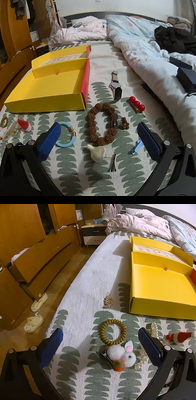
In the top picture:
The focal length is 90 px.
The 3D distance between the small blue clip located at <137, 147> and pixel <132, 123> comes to 66 mm.
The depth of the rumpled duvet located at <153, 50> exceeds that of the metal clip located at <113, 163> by 257 mm.
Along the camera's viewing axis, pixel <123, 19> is 815 mm out.
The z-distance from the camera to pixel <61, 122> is 211 mm.
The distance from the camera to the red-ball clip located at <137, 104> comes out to 233 mm.
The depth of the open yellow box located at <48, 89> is 325 mm.
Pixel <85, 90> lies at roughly 242 mm from the camera.
